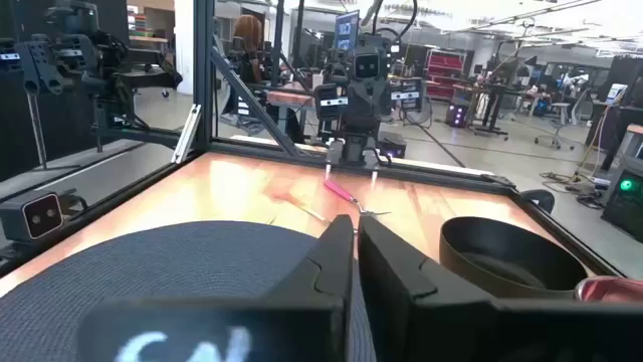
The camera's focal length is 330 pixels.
Q: Tell me by how much the surface at [480, 105] is farther from the camera than the surface at [291, 275].
A: Roughly 4.76 m.
Q: Calculate the distance from the surface at [291, 275] to the surface at [289, 244].
A: It comes to 0.40 m.
Q: Figure out the depth difference between the surface at [480, 32] and the closer surface at [294, 218]
A: The gap is 3.99 m.
Q: does the camera sit more than 6 m from the surface at [501, 47]
A: no
Q: From where this photo was taken, how far away is the surface at [513, 79]?
A: Close to 4.68 m.
Q: How far is the surface at [289, 244] from me, looking through this camera?
A: About 0.46 m from the camera.
Q: how far the surface at [294, 218] from the surface at [513, 79]
A: About 5.26 m.
